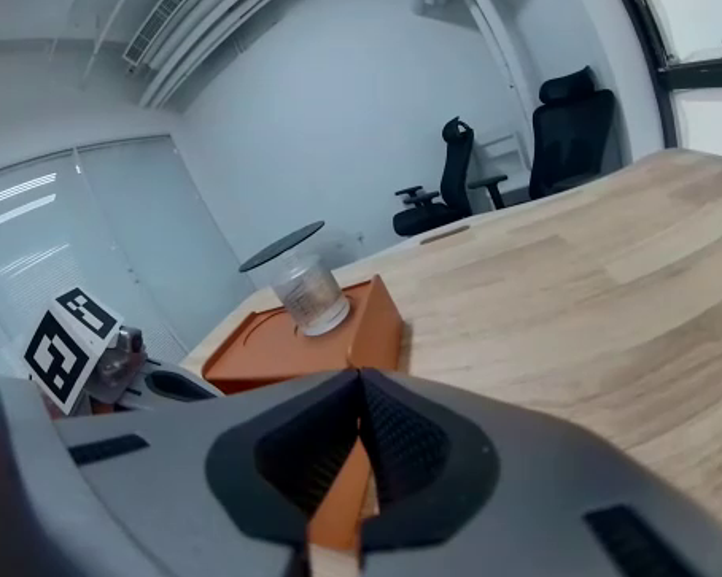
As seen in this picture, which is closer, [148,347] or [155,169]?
[148,347]

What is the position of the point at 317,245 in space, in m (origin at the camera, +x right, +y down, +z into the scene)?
(-0.455, -0.440, 2.435)

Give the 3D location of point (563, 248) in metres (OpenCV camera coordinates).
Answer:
(0.297, -0.048, 0.288)

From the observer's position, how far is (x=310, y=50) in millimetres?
1427

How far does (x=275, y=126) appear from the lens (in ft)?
6.013

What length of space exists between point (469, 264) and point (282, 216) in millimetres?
2247

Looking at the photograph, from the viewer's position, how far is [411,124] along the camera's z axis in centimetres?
163.8

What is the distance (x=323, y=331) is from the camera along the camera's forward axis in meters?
0.273

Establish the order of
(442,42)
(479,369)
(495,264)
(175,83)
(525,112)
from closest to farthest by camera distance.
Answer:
(479,369)
(495,264)
(525,112)
(442,42)
(175,83)

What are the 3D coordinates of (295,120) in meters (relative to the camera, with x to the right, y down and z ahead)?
(-0.600, -1.491, 1.779)

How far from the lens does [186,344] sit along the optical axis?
186.6 cm

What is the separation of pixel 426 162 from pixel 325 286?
1926 mm

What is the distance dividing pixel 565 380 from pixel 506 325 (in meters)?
0.090

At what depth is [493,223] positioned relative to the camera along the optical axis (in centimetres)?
46.3

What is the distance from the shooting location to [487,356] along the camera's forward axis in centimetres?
22.9

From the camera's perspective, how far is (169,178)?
1850 mm

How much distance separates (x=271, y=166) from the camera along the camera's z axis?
2.032m

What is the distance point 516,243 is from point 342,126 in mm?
1948

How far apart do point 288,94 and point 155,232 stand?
5.734ft

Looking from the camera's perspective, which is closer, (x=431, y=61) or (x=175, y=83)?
(x=431, y=61)

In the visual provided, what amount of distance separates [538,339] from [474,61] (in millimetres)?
2167

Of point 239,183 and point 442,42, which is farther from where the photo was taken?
point 239,183

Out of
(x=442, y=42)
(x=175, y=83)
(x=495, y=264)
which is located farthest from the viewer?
(x=175, y=83)
